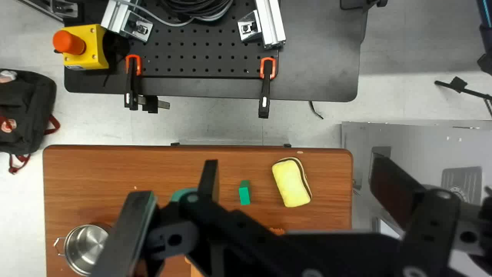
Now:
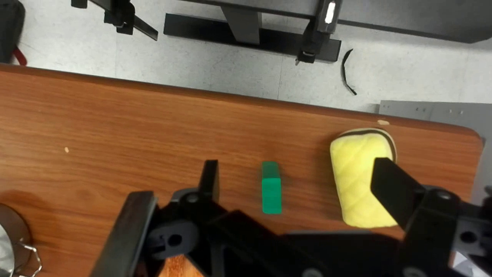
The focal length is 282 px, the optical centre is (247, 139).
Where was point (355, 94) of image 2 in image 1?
[322, 119]
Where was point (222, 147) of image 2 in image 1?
[219, 175]
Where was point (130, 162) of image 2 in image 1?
[170, 190]
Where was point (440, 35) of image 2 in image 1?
[329, 100]
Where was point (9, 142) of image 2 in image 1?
[102, 187]
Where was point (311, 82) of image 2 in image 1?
[287, 113]
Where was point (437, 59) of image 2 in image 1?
[382, 83]
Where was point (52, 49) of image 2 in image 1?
[80, 113]
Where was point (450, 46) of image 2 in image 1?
[389, 73]
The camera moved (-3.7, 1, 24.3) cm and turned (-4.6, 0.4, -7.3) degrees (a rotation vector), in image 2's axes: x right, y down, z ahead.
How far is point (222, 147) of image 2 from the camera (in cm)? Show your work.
Match in image 1: (219, 175)
Lens distortion: small
Without the rotation = (219, 175) rotated by (4.6, -0.4, 7.3) degrees = (214, 148)
Disparity in x = 214 - 222 = -8 px, too small to triangulate
Depth by eye ≈ 27.8 cm
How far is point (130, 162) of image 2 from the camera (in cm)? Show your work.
Match in image 1: (170, 190)
Lens distortion: small
Without the rotation = (170, 190) rotated by (4.6, -0.4, 7.3) degrees = (164, 157)
Disparity in x = 164 - 130 = 34 px
Pixels from centre = 164 - 247 = -83 px
Depth = (focal length * move right - pixels from centre * move ahead) / disparity = (282 * (-3.7) - (-83) * 24.3) / 34 = (-1043.4 - (-2016.9)) / 34 = 973.5 / 34 = 28.6 cm
